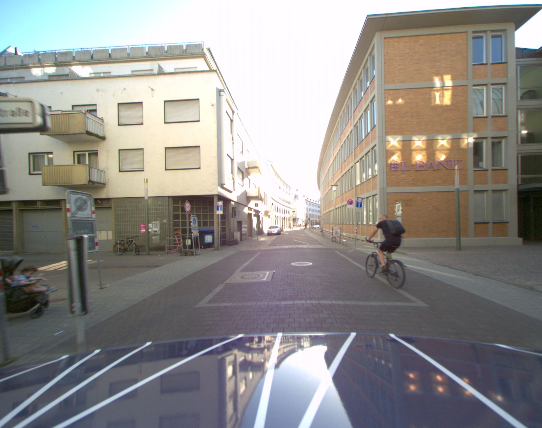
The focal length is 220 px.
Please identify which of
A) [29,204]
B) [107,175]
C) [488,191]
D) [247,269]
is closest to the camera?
[247,269]

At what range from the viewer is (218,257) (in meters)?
12.0

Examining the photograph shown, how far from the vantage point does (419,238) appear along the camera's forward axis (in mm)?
13015

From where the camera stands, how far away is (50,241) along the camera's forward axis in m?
16.0

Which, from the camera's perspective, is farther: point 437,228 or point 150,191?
point 150,191

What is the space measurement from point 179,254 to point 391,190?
44.6ft

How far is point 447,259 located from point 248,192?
17.7 m

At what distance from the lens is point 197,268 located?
29.2ft

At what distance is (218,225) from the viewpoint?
1689 centimetres

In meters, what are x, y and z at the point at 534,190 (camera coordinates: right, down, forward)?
(16.75, -1.52, 13.17)

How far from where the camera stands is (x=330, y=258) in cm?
1040

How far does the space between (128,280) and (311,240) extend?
17.1 m

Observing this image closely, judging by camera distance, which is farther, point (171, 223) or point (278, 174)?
point (278, 174)

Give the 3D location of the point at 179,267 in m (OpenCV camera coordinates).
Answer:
(-3.91, 2.29, 9.43)

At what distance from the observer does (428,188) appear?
515 inches

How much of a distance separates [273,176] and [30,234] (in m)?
43.3

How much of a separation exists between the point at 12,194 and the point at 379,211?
24653mm

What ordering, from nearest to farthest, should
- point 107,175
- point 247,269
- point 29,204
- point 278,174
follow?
point 247,269 < point 107,175 < point 29,204 < point 278,174

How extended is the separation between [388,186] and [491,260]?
6.13 meters

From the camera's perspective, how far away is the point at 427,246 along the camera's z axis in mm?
12686

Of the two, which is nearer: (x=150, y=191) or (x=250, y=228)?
(x=150, y=191)

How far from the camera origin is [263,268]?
824 cm

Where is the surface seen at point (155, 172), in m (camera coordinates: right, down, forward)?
(-7.53, -2.68, 14.81)
